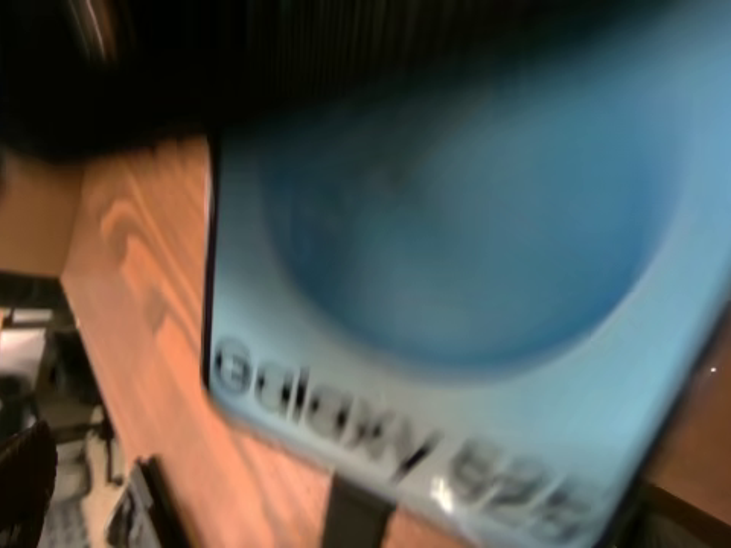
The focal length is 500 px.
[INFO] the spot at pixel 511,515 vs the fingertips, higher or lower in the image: lower
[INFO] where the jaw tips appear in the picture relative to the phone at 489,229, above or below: below
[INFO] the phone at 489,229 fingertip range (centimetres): 5.7
